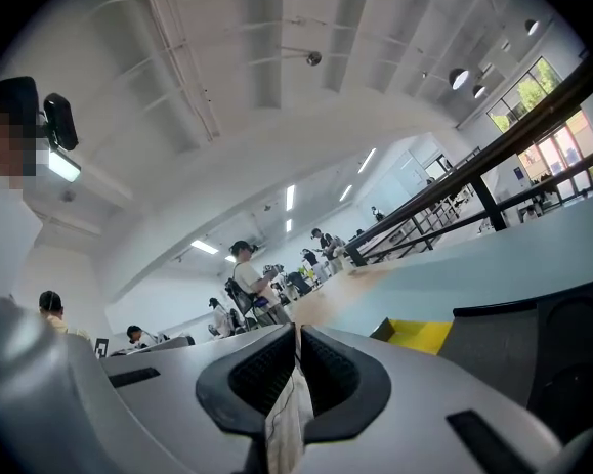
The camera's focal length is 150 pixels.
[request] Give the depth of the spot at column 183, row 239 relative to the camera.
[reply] I'd estimate 1.78 m.
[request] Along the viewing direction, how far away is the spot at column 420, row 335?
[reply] Maybe 0.25 m.
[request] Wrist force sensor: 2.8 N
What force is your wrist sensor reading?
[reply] 2.8 N
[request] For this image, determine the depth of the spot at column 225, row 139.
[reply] I'd say 2.13 m.
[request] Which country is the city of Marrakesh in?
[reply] Marrakesh is in Morocco.
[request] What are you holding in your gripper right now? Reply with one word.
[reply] Nothing
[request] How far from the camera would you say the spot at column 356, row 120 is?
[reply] 2.60 m.
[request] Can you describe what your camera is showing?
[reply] A tilted wide-angle view of a large white indoor workspace with several people, lit ceiling lights and a dark railing, with black gripper fingers in the foreground.
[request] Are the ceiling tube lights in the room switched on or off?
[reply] Switched on
